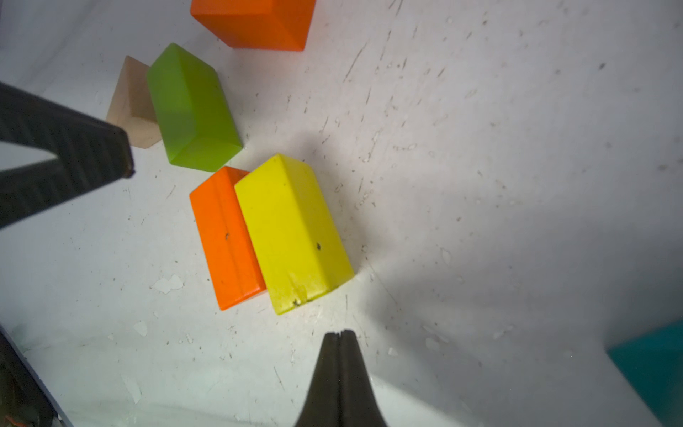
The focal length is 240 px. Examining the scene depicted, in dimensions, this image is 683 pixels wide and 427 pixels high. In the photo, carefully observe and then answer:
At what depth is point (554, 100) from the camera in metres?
0.091

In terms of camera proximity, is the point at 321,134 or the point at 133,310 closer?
the point at 321,134

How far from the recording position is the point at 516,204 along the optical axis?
9.4 centimetres

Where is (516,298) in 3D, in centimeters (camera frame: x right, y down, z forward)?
(7.0, 3.3, 9.3)

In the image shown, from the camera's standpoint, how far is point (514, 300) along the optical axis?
0.093m

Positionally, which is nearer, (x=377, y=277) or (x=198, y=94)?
(x=377, y=277)

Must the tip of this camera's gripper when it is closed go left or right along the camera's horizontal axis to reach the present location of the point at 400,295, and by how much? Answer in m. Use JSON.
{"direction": "right", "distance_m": 0.029}

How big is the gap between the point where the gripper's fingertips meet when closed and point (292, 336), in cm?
4.8

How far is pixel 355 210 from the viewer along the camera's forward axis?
0.396ft

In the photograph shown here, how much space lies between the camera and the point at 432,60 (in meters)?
0.109

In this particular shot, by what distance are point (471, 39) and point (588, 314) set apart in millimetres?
109

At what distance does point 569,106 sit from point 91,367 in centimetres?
37.6

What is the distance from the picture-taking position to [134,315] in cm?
19.3

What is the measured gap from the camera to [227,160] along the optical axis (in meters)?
0.154

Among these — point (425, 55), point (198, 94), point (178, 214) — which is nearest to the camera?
point (425, 55)

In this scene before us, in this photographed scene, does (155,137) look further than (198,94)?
Yes

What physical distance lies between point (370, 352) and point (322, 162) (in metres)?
0.092

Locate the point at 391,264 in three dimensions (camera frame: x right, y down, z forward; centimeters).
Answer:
(2.6, 2.5, 11.3)

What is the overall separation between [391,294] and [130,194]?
0.738 feet

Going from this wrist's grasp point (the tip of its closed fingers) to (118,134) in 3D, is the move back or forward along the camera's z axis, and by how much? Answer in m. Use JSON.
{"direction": "back", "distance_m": 0.017}

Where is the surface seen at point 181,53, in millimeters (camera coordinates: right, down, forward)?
(-91, -85, 140)

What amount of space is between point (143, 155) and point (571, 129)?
0.269m

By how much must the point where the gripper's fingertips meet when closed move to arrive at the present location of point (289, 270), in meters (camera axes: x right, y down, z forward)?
(-0.021, -0.027, 0.005)

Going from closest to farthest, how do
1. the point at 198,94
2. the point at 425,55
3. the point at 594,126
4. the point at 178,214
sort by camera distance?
the point at 594,126 → the point at 425,55 → the point at 198,94 → the point at 178,214

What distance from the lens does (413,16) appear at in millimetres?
113

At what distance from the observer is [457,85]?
0.104 metres
